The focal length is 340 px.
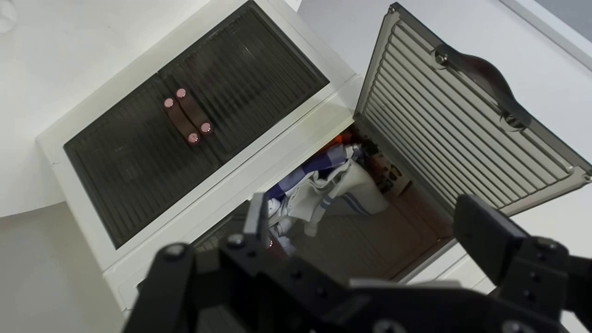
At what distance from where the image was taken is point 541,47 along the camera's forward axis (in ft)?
2.473

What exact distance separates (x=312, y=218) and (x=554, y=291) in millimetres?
495

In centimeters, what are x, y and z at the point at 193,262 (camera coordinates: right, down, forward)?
(-3.1, 2.9, 10.3)

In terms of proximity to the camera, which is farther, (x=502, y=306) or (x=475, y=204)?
(x=475, y=204)

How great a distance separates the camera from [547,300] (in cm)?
8.4

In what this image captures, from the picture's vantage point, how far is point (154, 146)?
1.689 ft

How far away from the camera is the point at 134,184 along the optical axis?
0.499 meters

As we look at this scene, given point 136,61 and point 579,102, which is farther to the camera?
point 579,102

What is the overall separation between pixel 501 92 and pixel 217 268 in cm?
25.3

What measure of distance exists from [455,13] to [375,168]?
48.3cm

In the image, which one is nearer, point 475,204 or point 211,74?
point 475,204

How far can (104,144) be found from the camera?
51.9cm

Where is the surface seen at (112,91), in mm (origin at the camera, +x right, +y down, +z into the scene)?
(-290, -119, 534)

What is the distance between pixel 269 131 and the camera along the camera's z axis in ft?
1.589

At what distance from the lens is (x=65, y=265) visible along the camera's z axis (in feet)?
2.335

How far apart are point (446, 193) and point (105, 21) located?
19.51 inches

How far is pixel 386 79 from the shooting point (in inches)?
14.26

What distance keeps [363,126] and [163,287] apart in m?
0.407

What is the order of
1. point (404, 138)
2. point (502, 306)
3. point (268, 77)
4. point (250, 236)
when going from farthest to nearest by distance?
point (268, 77), point (404, 138), point (250, 236), point (502, 306)

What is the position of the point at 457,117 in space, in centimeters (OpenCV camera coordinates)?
(14.9, -4.6, 31.4)

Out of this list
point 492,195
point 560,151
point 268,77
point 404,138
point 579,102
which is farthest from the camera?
point 579,102

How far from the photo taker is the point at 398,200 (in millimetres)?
705

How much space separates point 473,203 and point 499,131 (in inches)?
6.64
